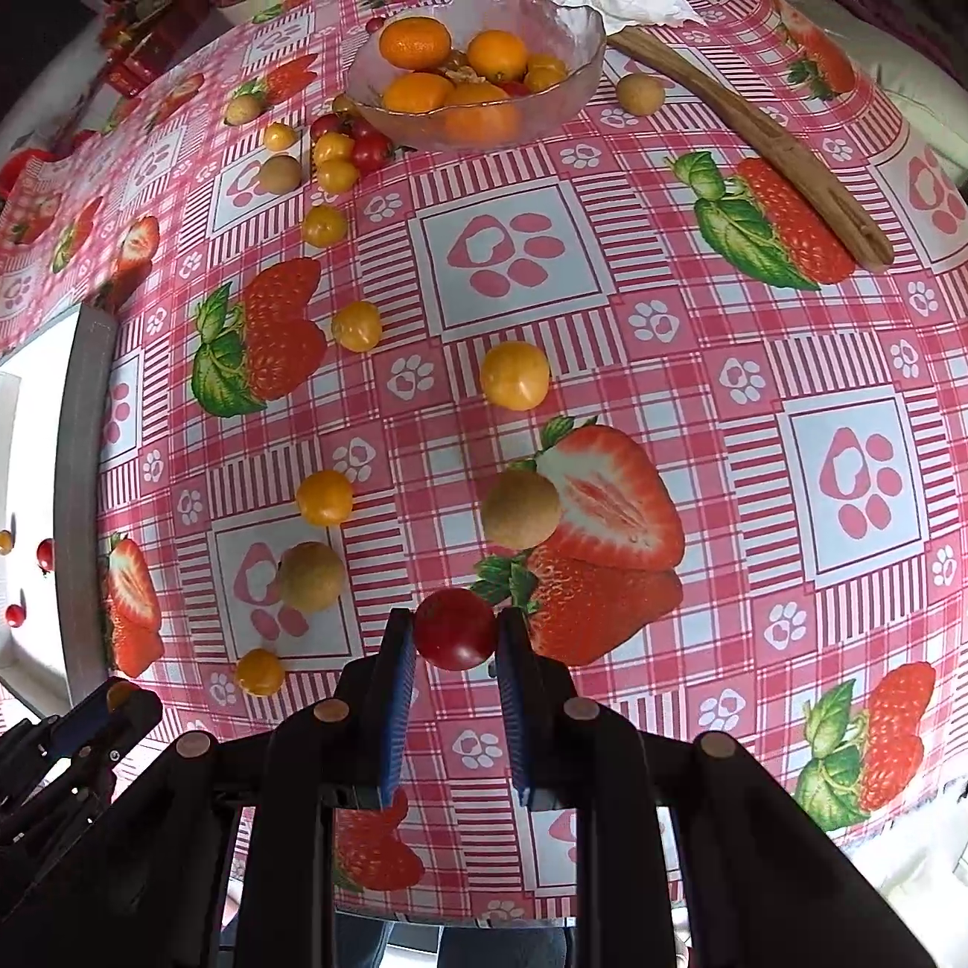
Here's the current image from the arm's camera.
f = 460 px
the yellow tomato @ <515, 371> measured width = 24mm
the round brown fruit @ <520, 512> est. width = 26mm
the red tomato @ <453, 619>–the round brown fruit @ <520, 512> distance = 52mm
